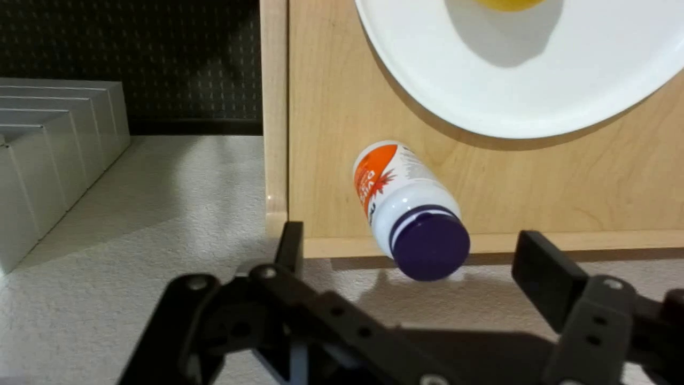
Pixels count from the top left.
[INFO] true width of the bottle near <409, 205>: 5 cm
[INFO] camera-to-bottle near <409, 205> distance: 21 cm
